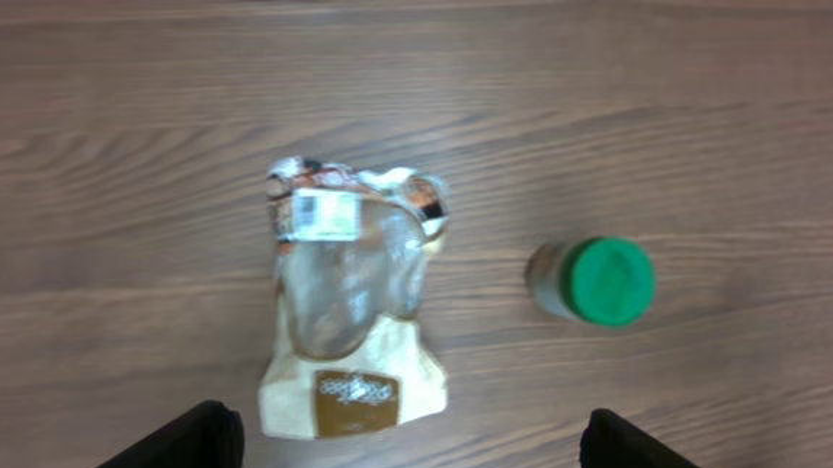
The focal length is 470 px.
Input: By how much should the gripper move forward to bring its tips level with the jar?
Options: 235mm | 664mm | 395mm
Output: 235mm
Input: Left/right offset of the jar with respect to the end effector?
Options: left by 132mm | right by 132mm
Output: right by 132mm
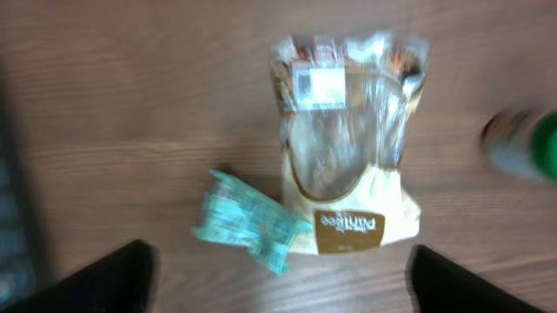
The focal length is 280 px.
Input: By how much should the gripper move forward to bring its tips level with the teal packet?
Options: 168mm | 266mm | 420mm
Output: 168mm
Input: Left/right offset of the teal packet with respect to the end effector?
Options: right by 33mm | left by 33mm
Output: left by 33mm
